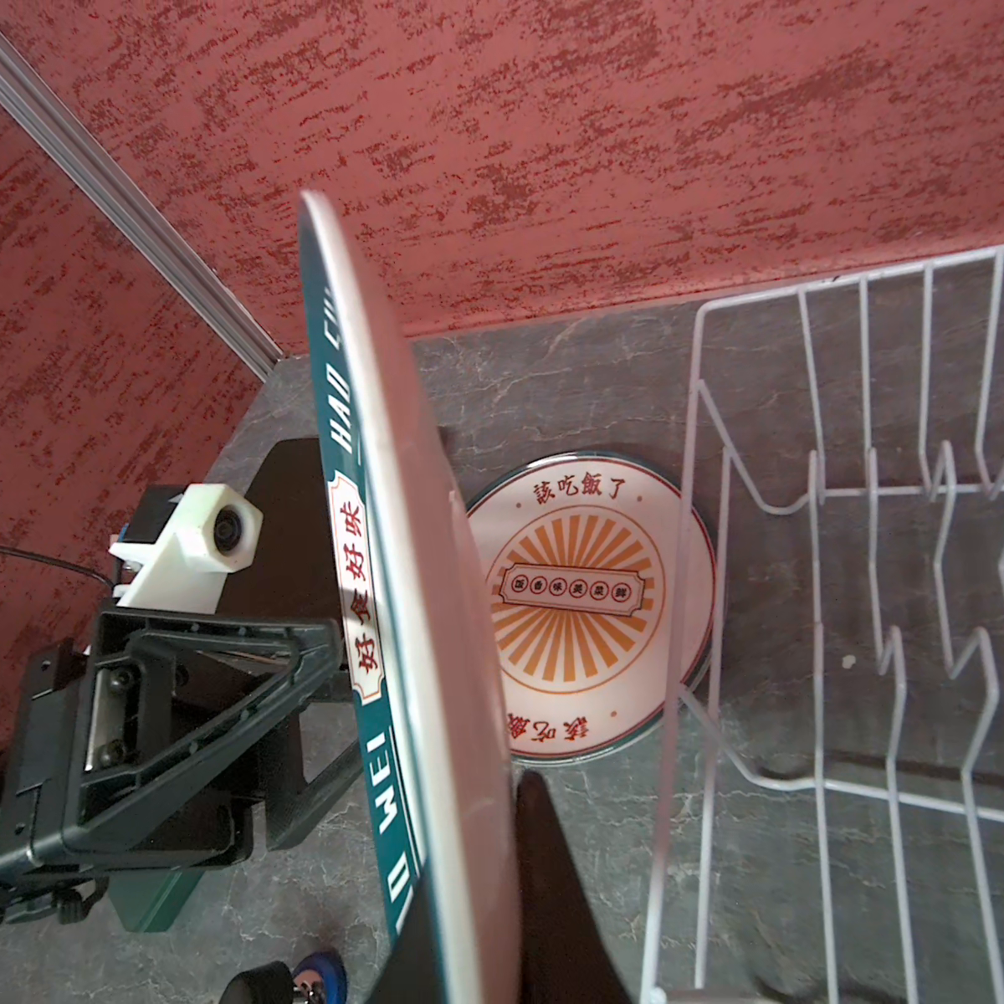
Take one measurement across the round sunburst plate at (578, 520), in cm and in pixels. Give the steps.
True span ≈ 18.7 cm
Edge pixels: (576, 453), (628, 741)
Span in pixels = √((628 − 576)² + (741 − 453)²) = 293 px
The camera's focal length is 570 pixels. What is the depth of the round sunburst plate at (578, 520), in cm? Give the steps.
Distance from the camera = focal length × true span ÷ span in pixels = 570 × 18.7 ÷ 293 = 36.4 cm
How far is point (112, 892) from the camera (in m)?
0.38
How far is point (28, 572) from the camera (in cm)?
57.8
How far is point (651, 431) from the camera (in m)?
0.43
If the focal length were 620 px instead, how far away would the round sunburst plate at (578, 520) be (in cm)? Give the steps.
Distance from the camera = focal length × true span ÷ span in pixels = 620 × 18.7 ÷ 293 = 39.6 cm
